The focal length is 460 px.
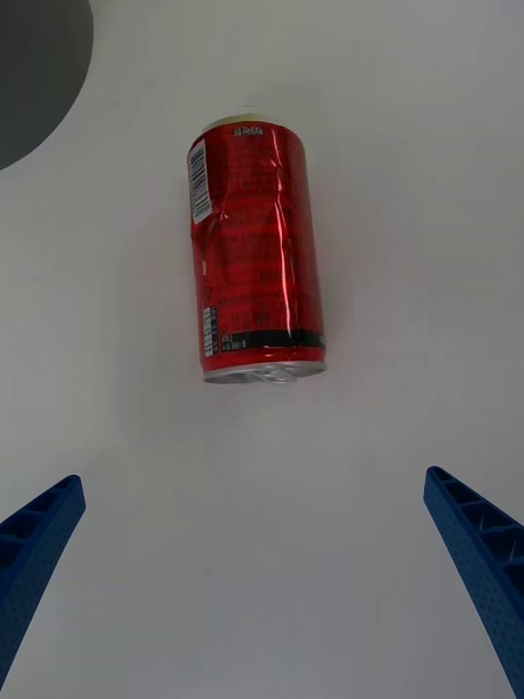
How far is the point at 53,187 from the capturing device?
0.26 m

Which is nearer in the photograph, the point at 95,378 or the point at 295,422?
the point at 295,422

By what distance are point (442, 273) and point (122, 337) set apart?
0.16 meters

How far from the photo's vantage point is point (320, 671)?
196 millimetres

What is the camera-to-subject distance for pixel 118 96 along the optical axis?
10.10 inches

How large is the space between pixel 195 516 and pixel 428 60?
246 mm

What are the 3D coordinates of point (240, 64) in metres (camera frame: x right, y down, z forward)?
(-0.012, -0.152, 0.246)

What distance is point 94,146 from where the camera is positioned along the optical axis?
0.26 m

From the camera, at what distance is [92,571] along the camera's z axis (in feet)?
0.72

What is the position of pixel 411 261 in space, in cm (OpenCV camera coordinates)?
(6.9, -4.1, 21.3)

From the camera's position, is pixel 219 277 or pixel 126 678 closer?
pixel 219 277

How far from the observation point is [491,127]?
0.21 metres

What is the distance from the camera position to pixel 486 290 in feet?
0.67

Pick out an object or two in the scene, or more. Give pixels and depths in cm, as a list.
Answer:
- can [256, 257]: 17.7 cm

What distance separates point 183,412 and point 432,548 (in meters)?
0.13

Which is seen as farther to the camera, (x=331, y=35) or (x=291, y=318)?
(x=331, y=35)

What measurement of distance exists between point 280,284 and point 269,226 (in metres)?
0.02

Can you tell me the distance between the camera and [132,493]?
0.727 ft
